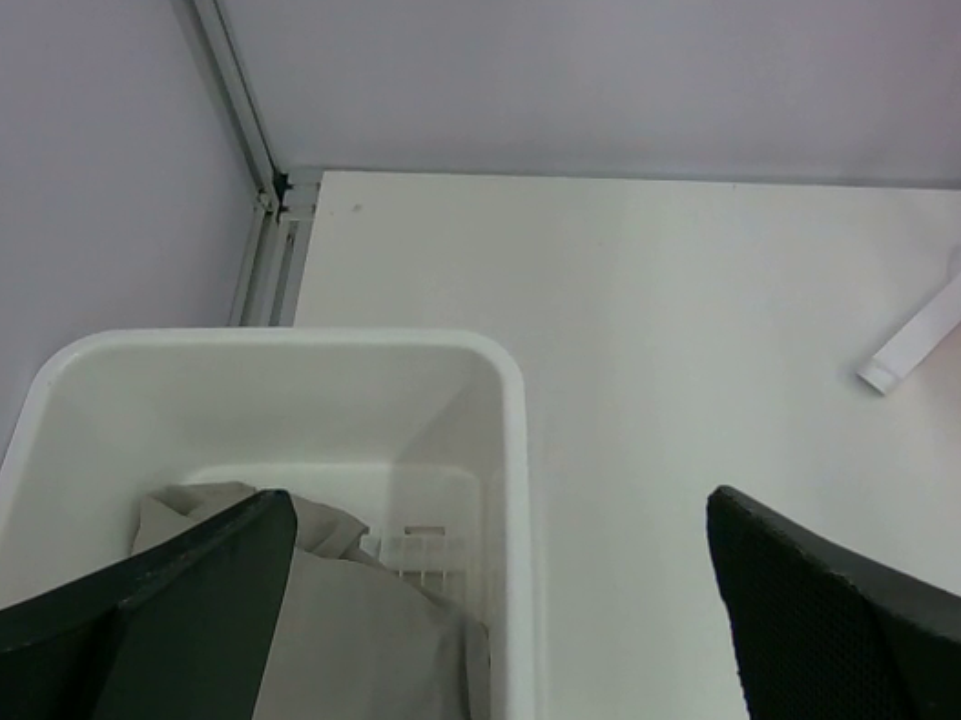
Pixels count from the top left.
- Which side of the fingers is the white bin located at (396, 427) on, and how far over, in centimetres?
- left by 6.6 centimetres
- Project the fingertip-to-white bin located at (396, 427) vector onto the approach axis: how long is it, in centimetres?
- 22.6 centimetres
